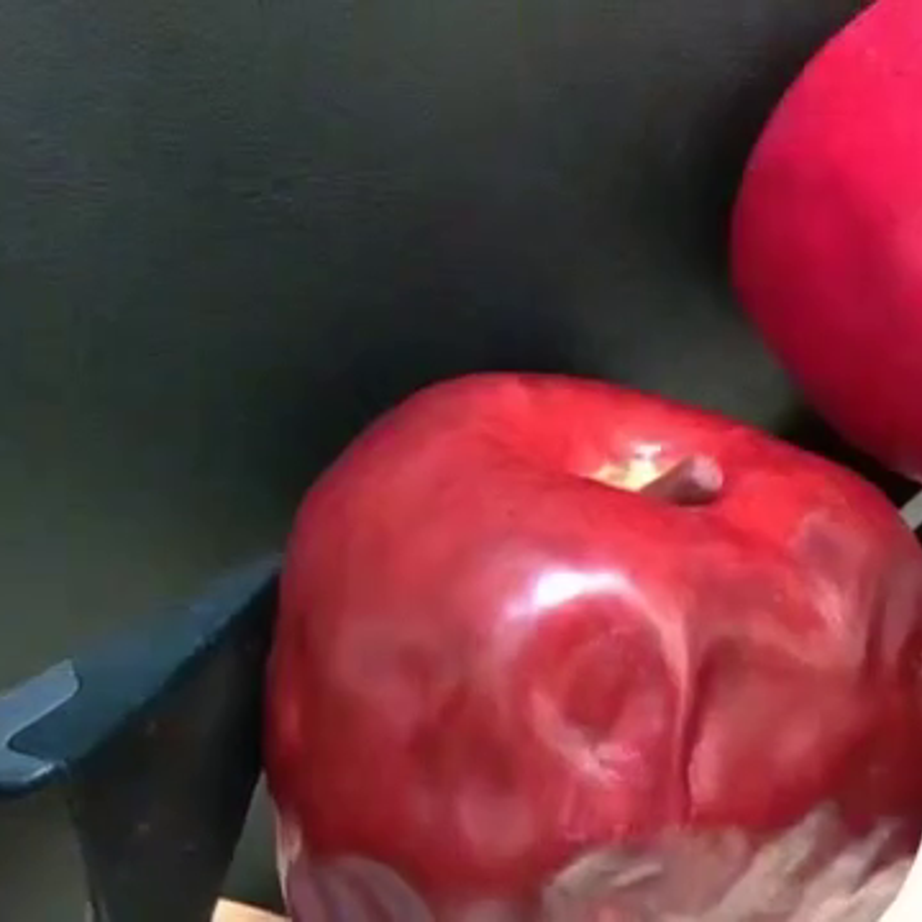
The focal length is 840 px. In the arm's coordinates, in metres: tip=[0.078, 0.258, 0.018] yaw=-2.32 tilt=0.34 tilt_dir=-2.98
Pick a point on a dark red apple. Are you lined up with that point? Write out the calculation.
Dark red apple: at (600, 651)
Where the gripper would land: (598, 605)
Error right in the image ~ -0.012 m
Error up in the image ~ 0.024 m (measured parallel to the ground, though from here the point appears below the landing spot)
Image right, in the arm's axes = (cos(yaw), sin(yaw)) = (cos(-2.32), sin(-2.32)) = (-0.681, -0.732)
Image up, in the arm's axes = (-sin(yaw), cos(yaw)) = (0.732, -0.681)
Move = error right * image right + error up * image up = -0.012 * (-0.681, -0.732) + 0.024 * (0.732, -0.681) = (0.026, -0.008) m
Target = tip + move = (0.078, 0.258) + (0.026, -0.008) = (0.104, 0.250) m
Distance to move = sqrt(0.026**2 + (-0.008)**2) = 0.027 m
Lined up (within 0.02 m)? 0.027 >= 0.02, so no
